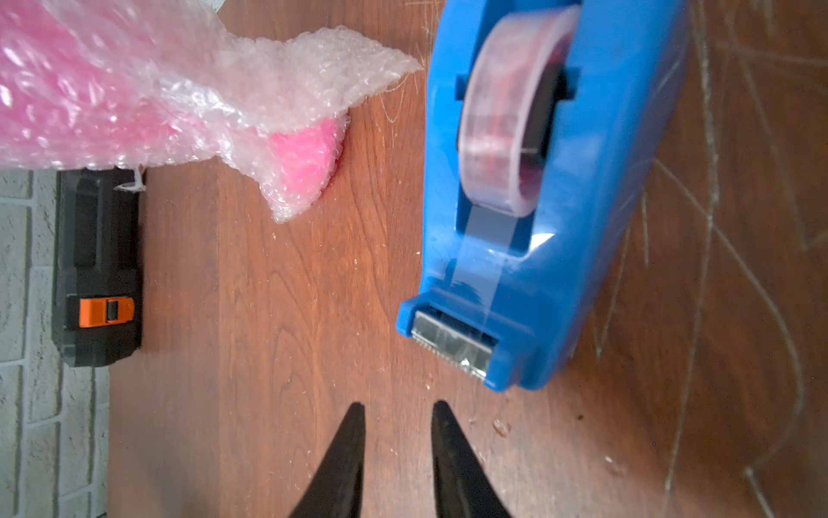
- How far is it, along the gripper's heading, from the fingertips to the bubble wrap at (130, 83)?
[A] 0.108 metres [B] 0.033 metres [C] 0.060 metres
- [C] 0.060 metres
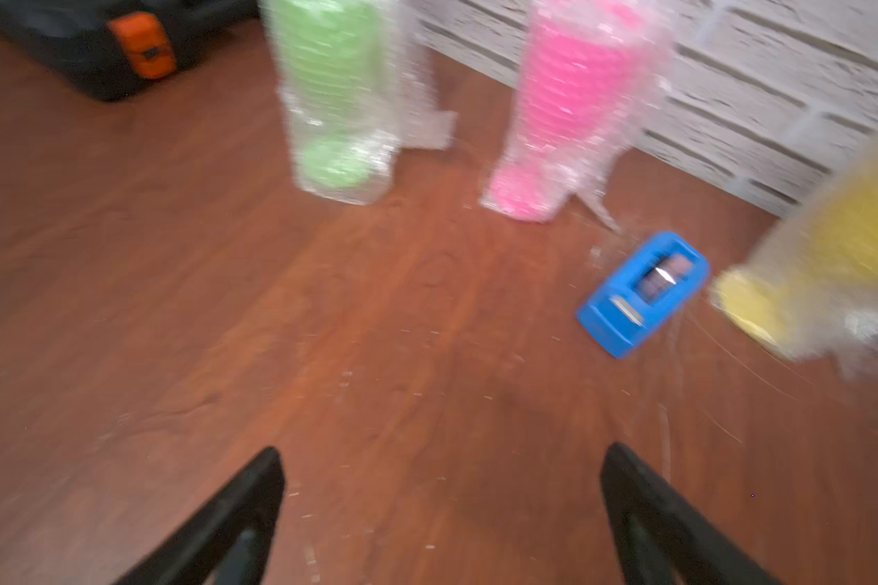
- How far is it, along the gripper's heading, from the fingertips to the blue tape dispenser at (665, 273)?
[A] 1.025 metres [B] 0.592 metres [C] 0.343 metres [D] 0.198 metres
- [D] 0.198 metres
